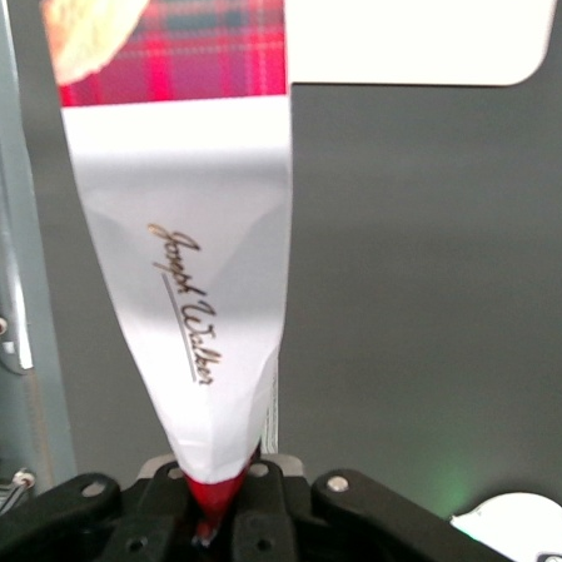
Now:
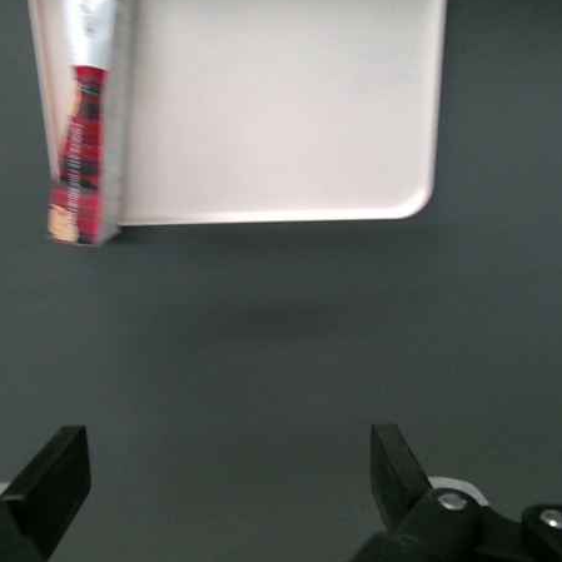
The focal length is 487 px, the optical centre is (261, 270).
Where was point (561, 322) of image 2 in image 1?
out of view
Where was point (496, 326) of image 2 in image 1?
[555, 195]
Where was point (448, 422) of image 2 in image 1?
[495, 292]
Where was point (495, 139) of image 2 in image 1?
out of view
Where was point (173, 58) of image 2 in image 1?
out of view
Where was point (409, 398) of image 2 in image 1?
[459, 264]
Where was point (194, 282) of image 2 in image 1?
hidden
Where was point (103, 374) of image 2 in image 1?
hidden
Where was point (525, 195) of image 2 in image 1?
out of view
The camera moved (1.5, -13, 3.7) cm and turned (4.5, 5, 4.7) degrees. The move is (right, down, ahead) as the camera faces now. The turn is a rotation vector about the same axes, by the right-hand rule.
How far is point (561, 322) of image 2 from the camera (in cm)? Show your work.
In image 1: out of view, so can't triangulate
Depth ≈ 55.0 cm
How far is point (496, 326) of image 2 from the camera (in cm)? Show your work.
In image 1: (555, 195)
Lens distortion: small
With the camera's turn undone = (555, 195) rotated by (-4.5, -5, -4.7) degrees = (492, 216)
Shift in y = 216 - 326 = -110 px
Pixels from centre = 216 - 270 = -54 px
Depth = (focal length · move down - pixels from centre · move ahead) / shift = (487 · (-13) - (-54) · 3.7) / (-110) = (-6331 - (-199.8)) / (-110) = -6131.2 / (-110) = 55.7 cm
